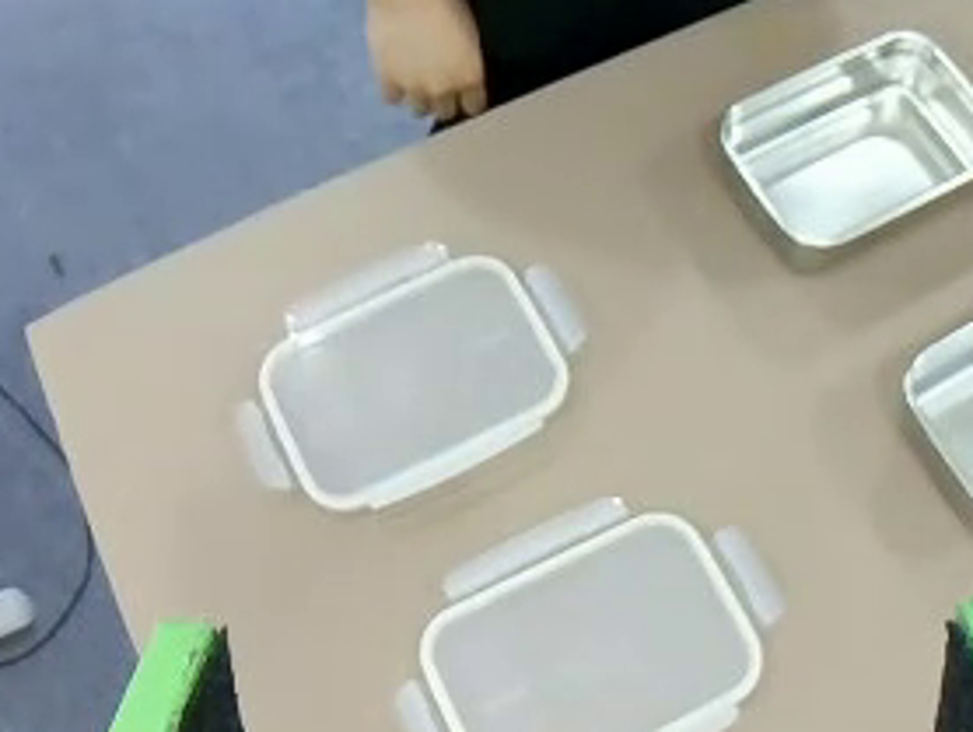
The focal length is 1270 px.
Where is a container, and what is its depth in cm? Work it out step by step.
Pixel: (883, 131)
Endpoints: (752, 198), (968, 84)
Apparent size = √((968 - 752)² + (198 - 84)²) = 244 px
True size ≈ 18.0 cm
Depth = focal length × true size / apparent size = 1270 × 18.0 / 244 = 93.7 cm
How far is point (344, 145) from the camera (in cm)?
195.7
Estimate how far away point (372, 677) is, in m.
0.737
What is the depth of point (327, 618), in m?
0.754
